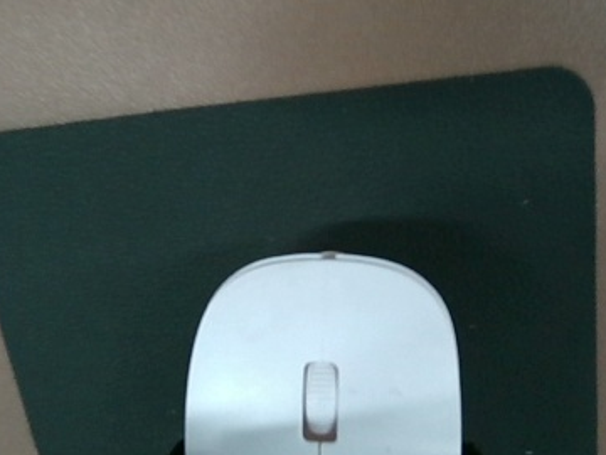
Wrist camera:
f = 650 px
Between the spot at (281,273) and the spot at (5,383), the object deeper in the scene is the spot at (5,383).
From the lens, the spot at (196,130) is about 16.8 cm away.
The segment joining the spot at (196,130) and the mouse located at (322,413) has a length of 7.8 cm.
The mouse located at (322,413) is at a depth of 12.9 cm.
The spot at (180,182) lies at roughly 17.1 cm from the camera.
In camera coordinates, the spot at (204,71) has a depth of 16.4 cm.
